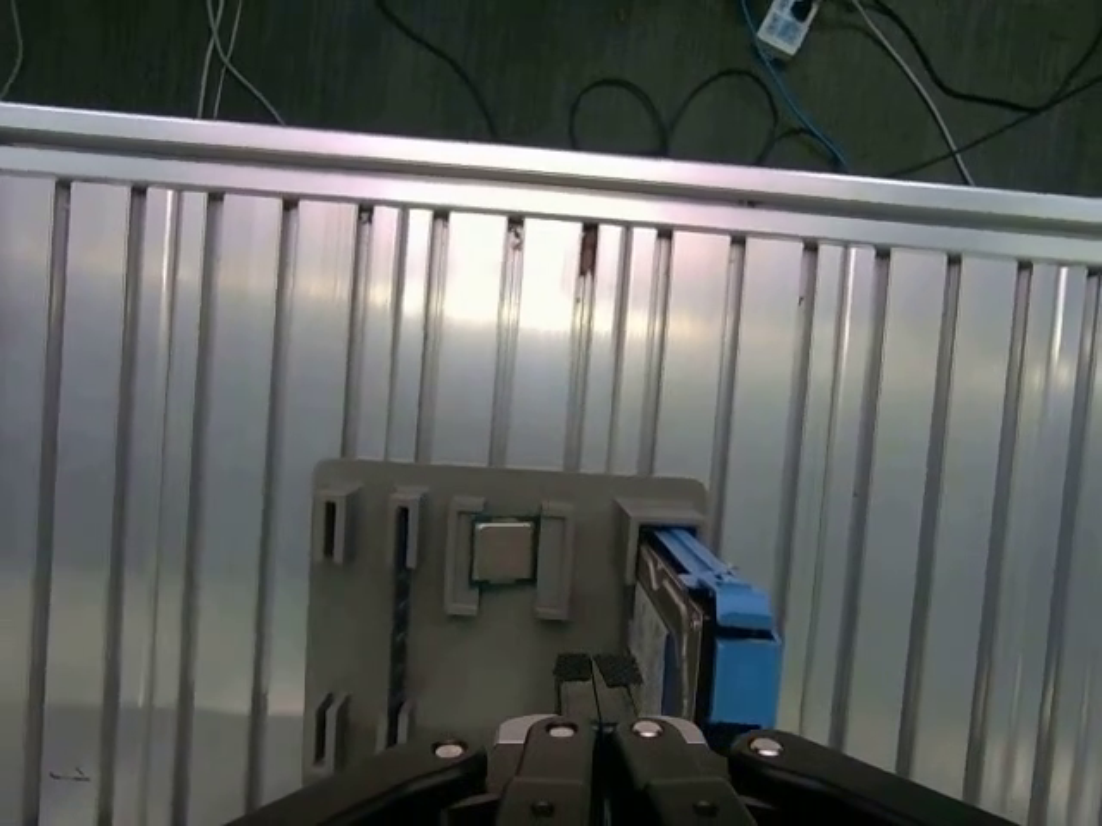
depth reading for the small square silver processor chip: 14 inches
